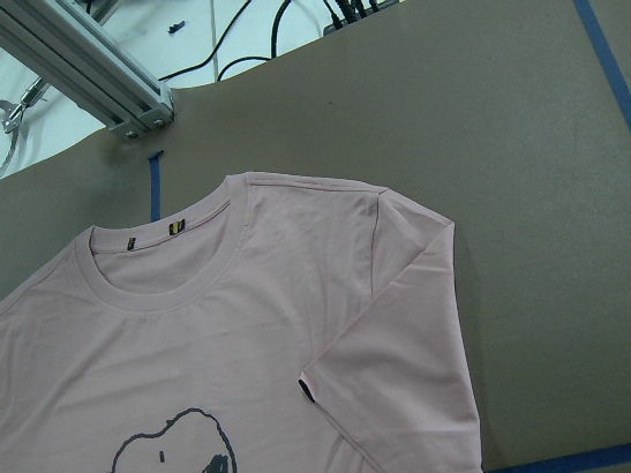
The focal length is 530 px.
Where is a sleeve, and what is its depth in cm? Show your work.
Pixel: (390, 383)
Opposite edges: (308, 394), (466, 368)
Size in pixels = sqrt((466 - 308)^2 + (394 - 368)^2) = 160 px
True size ≈ 11.2 cm
Distance from the camera = focal length * true size / size in pixels = 530 * 11.2 / 160 = 37.1 cm
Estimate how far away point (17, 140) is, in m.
0.793
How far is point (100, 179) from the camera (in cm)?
53.8
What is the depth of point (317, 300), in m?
0.405
